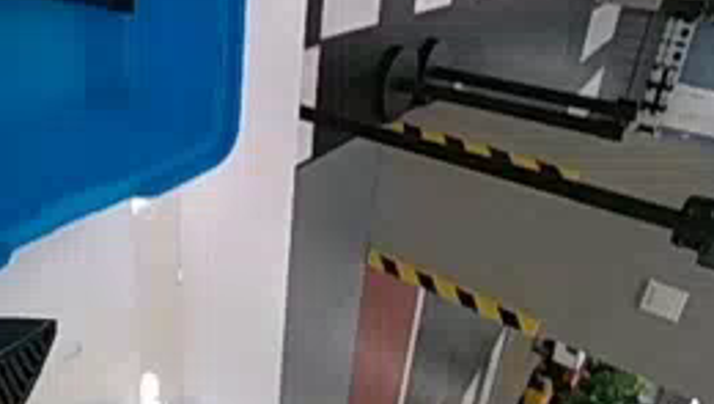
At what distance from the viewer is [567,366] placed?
10322 millimetres

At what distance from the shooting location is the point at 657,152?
8.568 ft

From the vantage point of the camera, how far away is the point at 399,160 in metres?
2.640

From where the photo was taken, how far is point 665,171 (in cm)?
245.9

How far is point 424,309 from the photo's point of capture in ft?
13.033

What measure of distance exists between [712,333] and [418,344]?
205.7 cm

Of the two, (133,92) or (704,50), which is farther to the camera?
(704,50)

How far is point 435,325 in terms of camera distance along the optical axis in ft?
14.054

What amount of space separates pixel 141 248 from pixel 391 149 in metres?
2.243

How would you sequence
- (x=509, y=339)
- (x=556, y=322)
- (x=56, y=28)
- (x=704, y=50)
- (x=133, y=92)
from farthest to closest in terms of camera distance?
(x=704, y=50) > (x=509, y=339) > (x=556, y=322) > (x=133, y=92) > (x=56, y=28)

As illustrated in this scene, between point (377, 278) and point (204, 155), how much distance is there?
2.798 meters

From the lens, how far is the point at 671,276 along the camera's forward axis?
2256 mm

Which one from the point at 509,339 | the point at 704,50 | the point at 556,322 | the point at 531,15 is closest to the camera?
the point at 556,322

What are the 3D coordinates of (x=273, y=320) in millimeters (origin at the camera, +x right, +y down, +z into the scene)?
(-93, 128, 654)

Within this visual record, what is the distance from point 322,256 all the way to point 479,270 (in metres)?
0.667

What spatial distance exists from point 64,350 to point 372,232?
2449 millimetres

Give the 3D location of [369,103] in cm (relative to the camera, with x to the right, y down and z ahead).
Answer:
(4.5, -40.9, 245.4)

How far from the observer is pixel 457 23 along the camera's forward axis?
3.028 m

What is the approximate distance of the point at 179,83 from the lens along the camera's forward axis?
1.162 feet

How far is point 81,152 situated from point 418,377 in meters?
4.274

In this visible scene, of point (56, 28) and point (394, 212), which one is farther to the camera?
point (394, 212)

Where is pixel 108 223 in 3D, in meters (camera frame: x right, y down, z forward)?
(-0.173, 0.016, 0.398)
